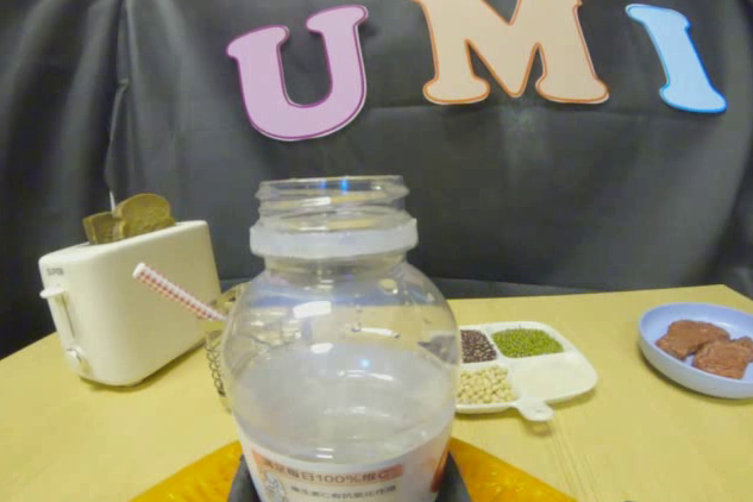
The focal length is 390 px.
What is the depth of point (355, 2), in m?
0.556
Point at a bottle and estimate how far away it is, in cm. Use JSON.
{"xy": [338, 349], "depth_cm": 8.7}
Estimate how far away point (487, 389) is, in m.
0.263
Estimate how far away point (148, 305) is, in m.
0.365
